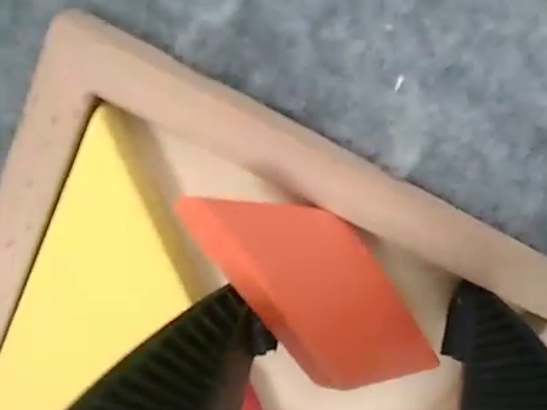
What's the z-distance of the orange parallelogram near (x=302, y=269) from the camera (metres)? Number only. 0.112
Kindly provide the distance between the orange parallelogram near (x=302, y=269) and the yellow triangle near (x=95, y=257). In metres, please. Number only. 0.048
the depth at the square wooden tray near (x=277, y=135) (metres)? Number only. 0.111
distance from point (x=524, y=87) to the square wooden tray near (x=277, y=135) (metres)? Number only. 0.053
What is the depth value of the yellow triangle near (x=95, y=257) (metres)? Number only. 0.126
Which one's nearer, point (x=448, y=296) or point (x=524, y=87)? point (x=524, y=87)
